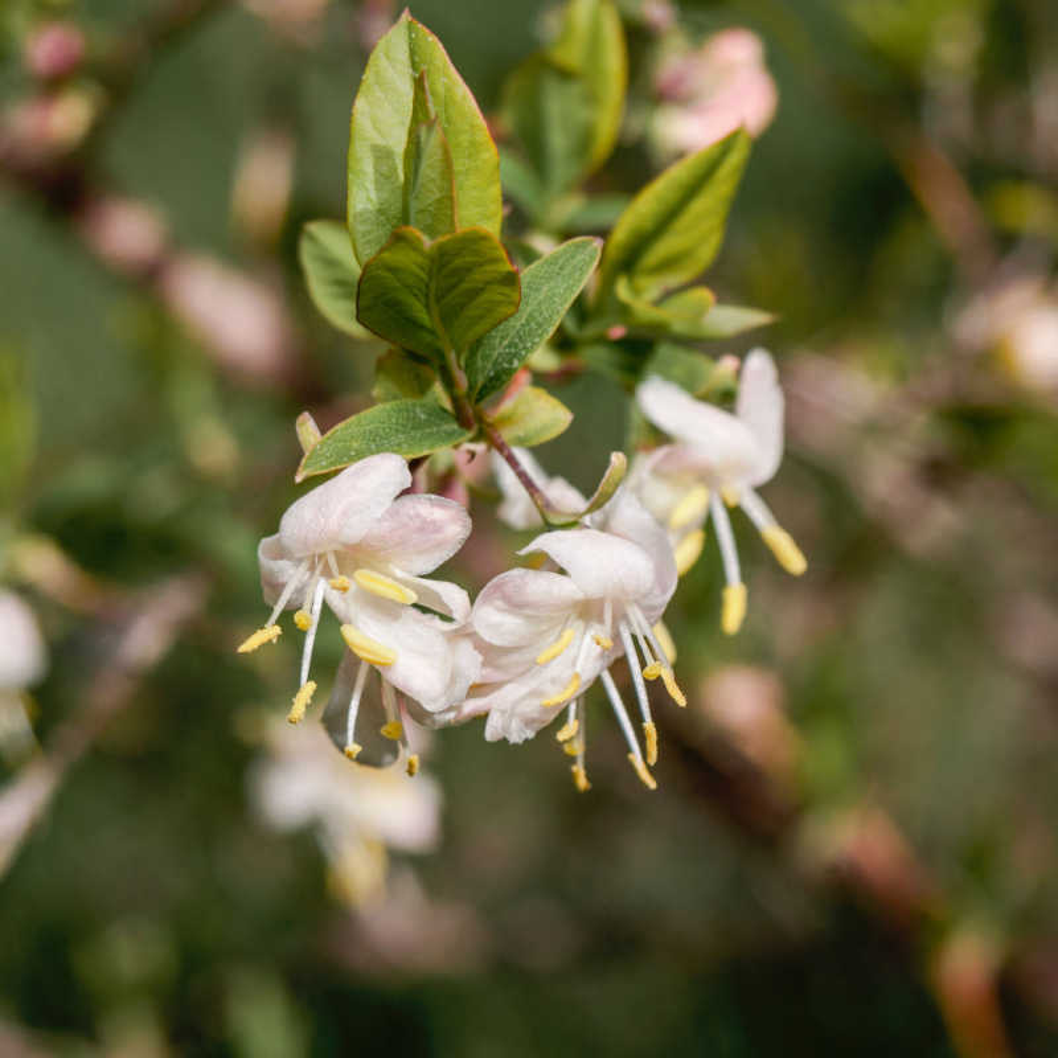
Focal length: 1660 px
Operator: Is the white flower seen at column 372, row 586 small enough across to fit a 0.38in opening?
A: No B: Yes
Robot: A
Operator: From end to end, how long is the flower cluster seen at column 525, row 603?
A: 1.4in B: 3.5in C: 0.8in D: 2.2in
Robot: D
Operator: What is the length of the curled petal seen at column 599, row 562 at its widest or tallest, whichever is longer in inches?
Robot: 0.5in.
Operator: What's the range from the camera to the white flower seen at column 372, row 586?
A: 3.8in B: 10.2in C: 6.2in
Robot: C
